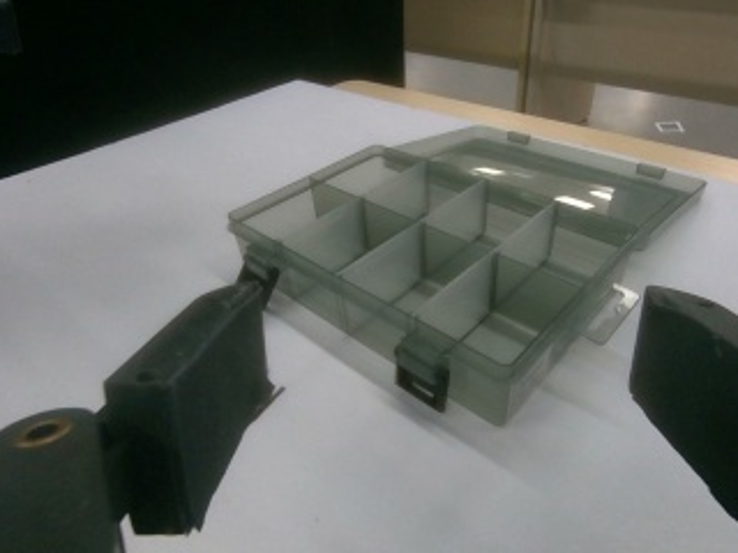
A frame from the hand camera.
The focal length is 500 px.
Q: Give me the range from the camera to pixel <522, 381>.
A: It's 195 mm away.
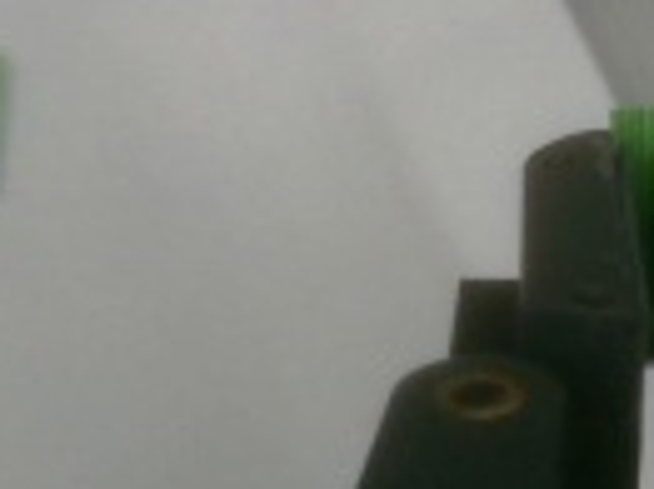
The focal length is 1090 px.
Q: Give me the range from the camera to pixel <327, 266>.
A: It's 184 mm away.
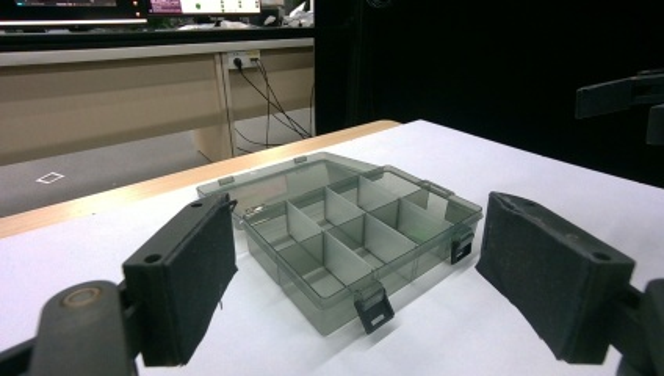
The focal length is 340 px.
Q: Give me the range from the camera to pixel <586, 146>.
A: It's 726 mm away.
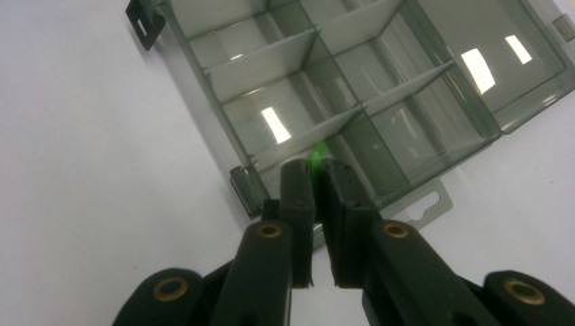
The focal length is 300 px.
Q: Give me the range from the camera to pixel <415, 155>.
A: It's 191 mm away.
